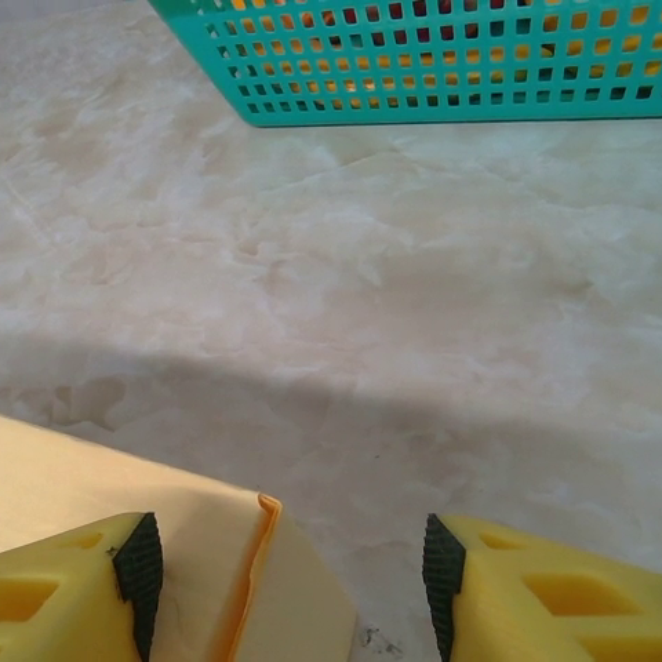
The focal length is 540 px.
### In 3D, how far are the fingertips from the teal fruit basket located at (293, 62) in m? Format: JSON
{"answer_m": 0.258}

